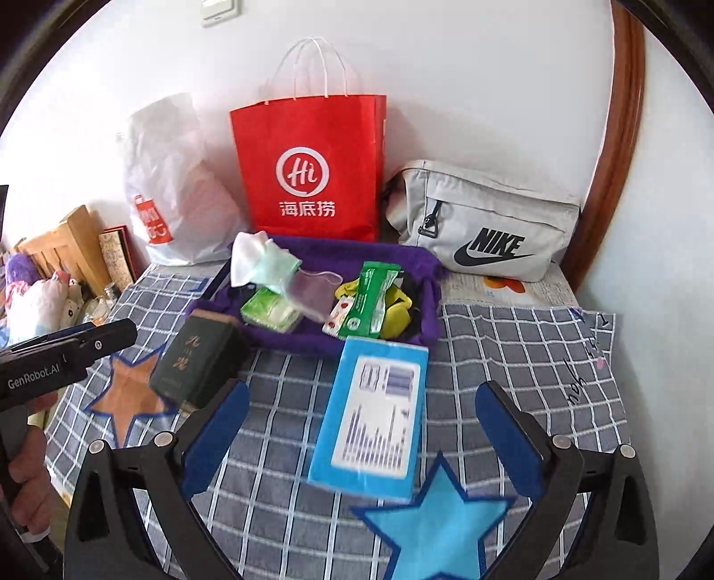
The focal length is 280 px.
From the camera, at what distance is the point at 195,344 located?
0.273m

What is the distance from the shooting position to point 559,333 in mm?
367

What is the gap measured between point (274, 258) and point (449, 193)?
279 mm

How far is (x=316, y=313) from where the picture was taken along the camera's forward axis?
14.16 inches

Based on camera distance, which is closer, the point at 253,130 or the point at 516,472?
the point at 516,472

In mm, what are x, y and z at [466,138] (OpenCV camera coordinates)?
(192, -308, 418)

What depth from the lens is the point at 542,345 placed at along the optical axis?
35.0cm

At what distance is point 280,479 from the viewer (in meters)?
0.232

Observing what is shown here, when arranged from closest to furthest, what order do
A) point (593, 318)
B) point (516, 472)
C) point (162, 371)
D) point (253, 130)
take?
point (516, 472), point (162, 371), point (253, 130), point (593, 318)

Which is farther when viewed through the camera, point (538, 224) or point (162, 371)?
point (538, 224)

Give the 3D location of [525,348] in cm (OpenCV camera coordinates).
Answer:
(24.0, 6.6, 35.1)

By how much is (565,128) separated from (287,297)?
2.017 ft

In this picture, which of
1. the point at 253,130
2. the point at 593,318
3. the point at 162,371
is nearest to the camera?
the point at 162,371

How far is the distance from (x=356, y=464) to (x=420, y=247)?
0.344m

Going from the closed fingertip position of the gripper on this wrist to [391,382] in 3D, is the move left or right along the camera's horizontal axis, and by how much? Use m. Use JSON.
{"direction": "right", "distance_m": 0.026}

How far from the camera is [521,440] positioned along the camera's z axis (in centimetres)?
7.0

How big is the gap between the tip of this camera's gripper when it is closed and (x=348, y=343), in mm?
158

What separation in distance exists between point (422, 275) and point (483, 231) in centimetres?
12.4

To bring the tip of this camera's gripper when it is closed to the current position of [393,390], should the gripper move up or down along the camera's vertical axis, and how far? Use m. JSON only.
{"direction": "down", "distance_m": 0.045}

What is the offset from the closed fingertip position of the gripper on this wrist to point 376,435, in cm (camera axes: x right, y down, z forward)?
(1.1, 7.8, 8.9)

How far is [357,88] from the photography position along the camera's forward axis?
1.222 feet

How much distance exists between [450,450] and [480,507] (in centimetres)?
7.6

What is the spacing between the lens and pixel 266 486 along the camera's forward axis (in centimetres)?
22.5

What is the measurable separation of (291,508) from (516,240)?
0.482 m

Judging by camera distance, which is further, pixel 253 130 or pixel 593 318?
pixel 593 318

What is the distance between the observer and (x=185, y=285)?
42.8 centimetres

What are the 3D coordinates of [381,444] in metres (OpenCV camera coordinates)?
(0.016, 0.120, 0.213)
